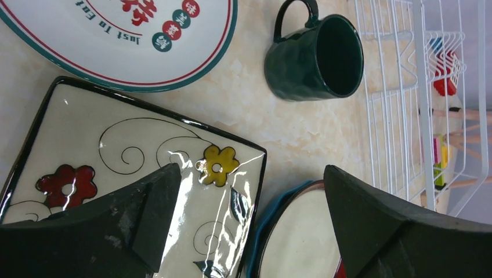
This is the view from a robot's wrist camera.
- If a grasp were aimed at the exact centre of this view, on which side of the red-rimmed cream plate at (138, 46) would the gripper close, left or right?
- Right
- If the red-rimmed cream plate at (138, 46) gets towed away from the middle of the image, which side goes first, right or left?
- Left
